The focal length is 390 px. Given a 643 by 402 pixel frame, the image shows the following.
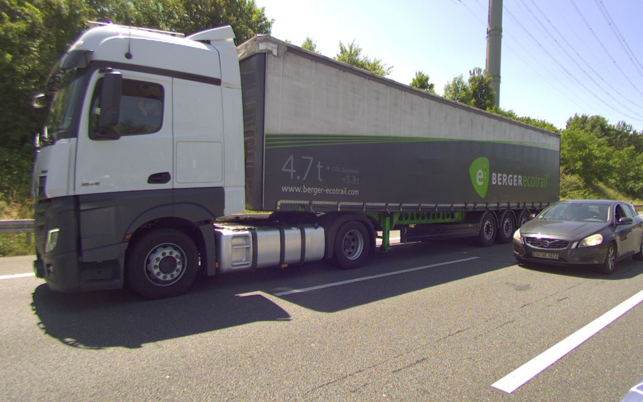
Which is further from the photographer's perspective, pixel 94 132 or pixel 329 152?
pixel 329 152

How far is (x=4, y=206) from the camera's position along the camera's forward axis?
38.2 feet

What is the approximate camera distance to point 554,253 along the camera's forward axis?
771 centimetres

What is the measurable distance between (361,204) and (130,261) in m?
4.36

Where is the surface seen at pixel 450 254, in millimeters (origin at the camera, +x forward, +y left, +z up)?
(9760, -3225, -1288)

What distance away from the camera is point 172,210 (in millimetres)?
5592

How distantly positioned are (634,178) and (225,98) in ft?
251

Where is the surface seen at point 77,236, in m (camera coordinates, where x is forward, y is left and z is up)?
(5.00, 3.07, -0.43)

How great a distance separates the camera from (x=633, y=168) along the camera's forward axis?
6263cm

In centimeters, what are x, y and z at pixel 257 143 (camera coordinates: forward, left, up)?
(675, 109, 94)

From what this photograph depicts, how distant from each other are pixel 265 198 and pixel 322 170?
4.13 ft

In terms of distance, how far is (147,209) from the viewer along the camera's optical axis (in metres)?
5.39

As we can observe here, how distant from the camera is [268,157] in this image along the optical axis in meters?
6.61

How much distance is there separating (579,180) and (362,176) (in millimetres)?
48465

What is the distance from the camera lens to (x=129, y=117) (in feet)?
16.8

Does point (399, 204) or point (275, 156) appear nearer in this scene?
point (275, 156)

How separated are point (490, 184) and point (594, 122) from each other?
7709 cm

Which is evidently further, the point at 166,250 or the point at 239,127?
the point at 239,127

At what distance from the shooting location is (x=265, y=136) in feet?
21.9

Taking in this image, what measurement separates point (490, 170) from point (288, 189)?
732 centimetres

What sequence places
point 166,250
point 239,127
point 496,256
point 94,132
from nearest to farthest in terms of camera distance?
point 94,132
point 166,250
point 239,127
point 496,256

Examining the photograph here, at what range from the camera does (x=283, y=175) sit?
22.2 ft

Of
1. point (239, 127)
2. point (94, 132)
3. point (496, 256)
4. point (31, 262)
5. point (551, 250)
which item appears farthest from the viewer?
point (496, 256)
